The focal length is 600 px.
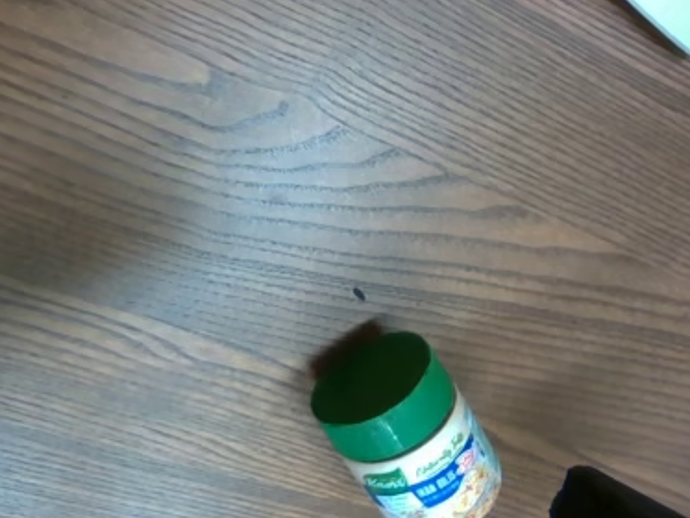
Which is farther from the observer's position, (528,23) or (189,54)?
(528,23)

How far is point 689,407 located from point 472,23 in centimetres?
29.0

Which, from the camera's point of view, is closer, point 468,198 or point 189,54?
point 189,54

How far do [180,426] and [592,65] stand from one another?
291mm

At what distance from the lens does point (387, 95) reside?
1.005 ft

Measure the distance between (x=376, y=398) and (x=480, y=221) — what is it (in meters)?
0.118

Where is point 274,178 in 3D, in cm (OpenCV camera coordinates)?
(-3.5, -3.9, 29.4)

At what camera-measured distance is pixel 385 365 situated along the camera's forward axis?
29.9cm

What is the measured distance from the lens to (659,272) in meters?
0.389

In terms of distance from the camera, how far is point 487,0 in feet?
1.034

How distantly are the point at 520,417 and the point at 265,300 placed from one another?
178 millimetres

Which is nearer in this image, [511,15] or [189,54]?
[189,54]

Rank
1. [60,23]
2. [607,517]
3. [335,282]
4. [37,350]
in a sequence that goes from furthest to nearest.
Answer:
[335,282] → [37,350] → [60,23] → [607,517]

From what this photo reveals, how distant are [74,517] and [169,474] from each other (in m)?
0.053

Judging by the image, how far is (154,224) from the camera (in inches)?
10.94

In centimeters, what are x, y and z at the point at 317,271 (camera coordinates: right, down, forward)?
(-1.5, 0.6, 31.1)

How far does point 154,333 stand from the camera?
0.944 feet

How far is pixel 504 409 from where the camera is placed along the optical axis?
370mm

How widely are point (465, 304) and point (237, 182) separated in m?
0.145

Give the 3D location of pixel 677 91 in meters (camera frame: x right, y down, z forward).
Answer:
(0.184, -0.094, 0.366)

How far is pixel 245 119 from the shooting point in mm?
284

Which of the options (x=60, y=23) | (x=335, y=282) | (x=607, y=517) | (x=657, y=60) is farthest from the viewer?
(x=657, y=60)

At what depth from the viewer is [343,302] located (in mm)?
320
